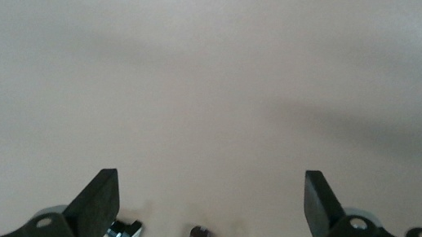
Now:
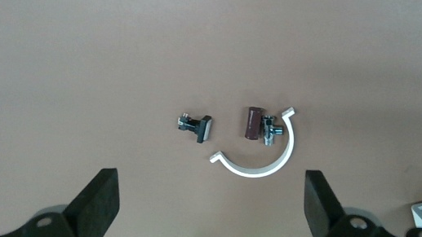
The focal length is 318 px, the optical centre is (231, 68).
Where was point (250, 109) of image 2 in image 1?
[193, 234]
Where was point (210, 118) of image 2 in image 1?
[140, 226]
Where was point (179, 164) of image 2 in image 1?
out of view
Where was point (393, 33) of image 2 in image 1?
[419, 183]
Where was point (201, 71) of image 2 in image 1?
[138, 164]
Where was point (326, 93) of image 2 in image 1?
[302, 236]
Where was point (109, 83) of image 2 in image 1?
[23, 149]
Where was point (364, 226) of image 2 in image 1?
on the gripper
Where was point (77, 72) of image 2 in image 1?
out of view
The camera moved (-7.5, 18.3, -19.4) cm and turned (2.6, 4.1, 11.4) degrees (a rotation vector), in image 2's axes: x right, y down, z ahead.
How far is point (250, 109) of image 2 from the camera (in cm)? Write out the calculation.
Match in image 1: (193, 234)
Lens distortion: small
Without the rotation = (193, 234) rotated by (-2.6, -4.1, -11.4) degrees = (205, 261)
Shift in y = 261 - 109 = 152 px
Pixels from centre = 261 - 68 = 193 px
Depth = (focal length × move down - pixels from centre × move ahead) / shift = (318 × 18.3 - 193 × (-19.4)) / 152 = (5819.4 - (-3744.2)) / 152 = 9563.6 / 152 = 62.9 cm
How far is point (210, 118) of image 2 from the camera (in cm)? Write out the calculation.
Match in image 1: (140, 226)
Lens distortion: small
Without the rotation = (140, 226) rotated by (-2.6, -4.1, -11.4) degrees = (149, 266)
Shift in y = 266 - 118 = 148 px
Pixels from centre = 266 - 68 = 198 px
Depth = (focal length × move down - pixels from centre × move ahead) / shift = (318 × 18.3 - 198 × (-19.4)) / 148 = (5819.4 - (-3841.2)) / 148 = 9660.6 / 148 = 65.3 cm
